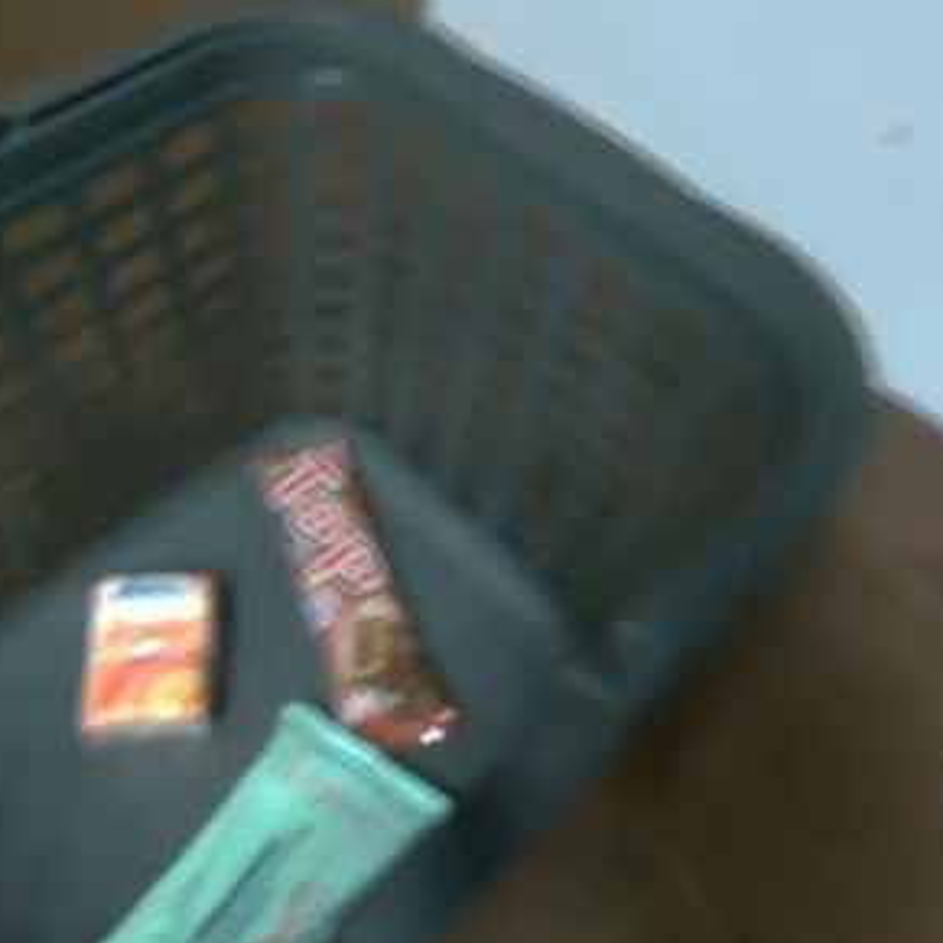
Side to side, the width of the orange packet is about 6.0 cm.
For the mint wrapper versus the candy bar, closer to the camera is the mint wrapper.
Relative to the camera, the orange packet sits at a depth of 47.9 cm.
